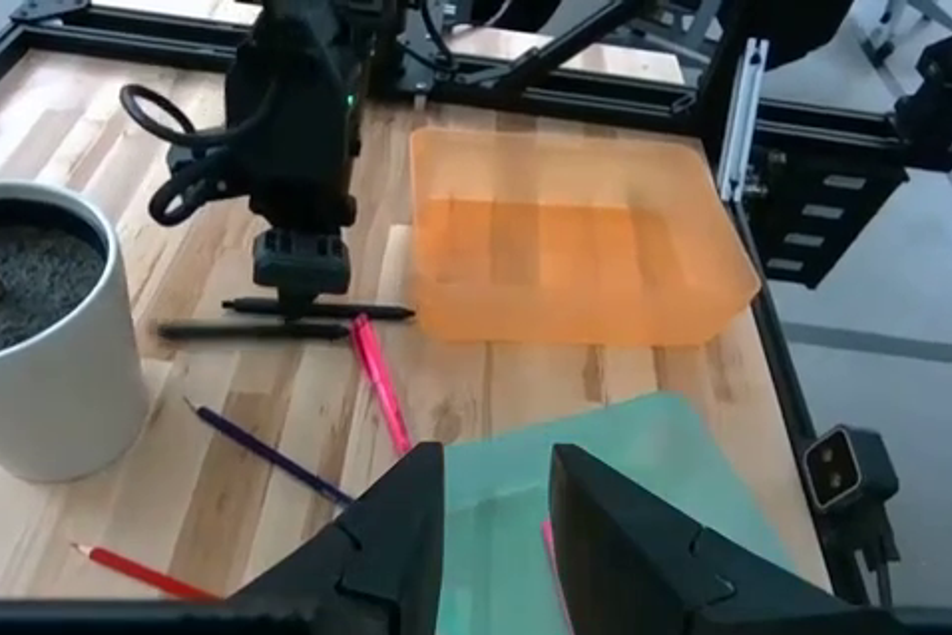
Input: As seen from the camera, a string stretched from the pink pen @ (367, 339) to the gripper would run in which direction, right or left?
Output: right
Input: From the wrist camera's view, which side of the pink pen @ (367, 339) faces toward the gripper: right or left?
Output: right
